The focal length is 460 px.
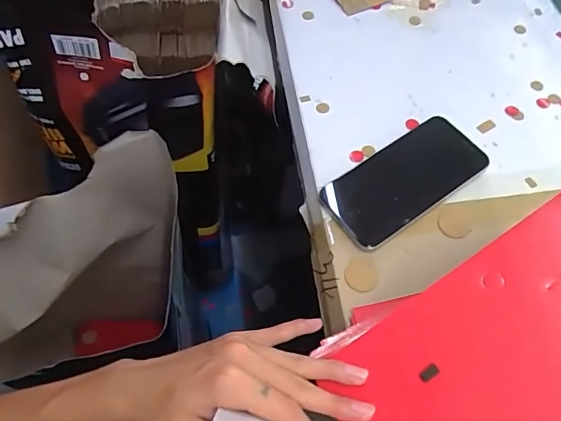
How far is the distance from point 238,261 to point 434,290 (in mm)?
978

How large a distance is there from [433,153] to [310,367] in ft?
0.771

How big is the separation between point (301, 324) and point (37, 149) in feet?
5.672

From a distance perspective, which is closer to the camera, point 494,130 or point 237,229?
point 494,130

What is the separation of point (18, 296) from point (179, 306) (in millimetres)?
211

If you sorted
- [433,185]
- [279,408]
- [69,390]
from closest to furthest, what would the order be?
[279,408] → [69,390] → [433,185]

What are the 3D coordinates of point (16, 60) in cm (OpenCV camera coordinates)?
(-26.4, -15.0, 47.7)

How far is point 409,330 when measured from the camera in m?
0.321

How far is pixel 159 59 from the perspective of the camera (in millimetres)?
555

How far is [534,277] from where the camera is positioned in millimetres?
301

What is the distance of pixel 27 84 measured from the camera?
0.503 m

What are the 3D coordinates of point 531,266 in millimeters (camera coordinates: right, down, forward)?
(169, 38, 302)

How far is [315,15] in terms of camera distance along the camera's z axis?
0.556 meters

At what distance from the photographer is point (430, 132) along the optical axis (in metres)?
0.451

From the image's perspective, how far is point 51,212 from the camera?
0.598 metres

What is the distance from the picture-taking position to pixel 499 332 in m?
0.304

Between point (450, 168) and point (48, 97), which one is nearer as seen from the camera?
point (450, 168)

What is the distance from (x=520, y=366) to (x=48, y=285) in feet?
1.984

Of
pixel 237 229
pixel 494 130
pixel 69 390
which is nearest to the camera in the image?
pixel 69 390

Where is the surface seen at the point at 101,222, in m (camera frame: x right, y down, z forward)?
(-0.250, 0.017, 0.661)

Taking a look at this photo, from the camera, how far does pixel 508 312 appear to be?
0.303 meters

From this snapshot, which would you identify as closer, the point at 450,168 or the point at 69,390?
the point at 69,390
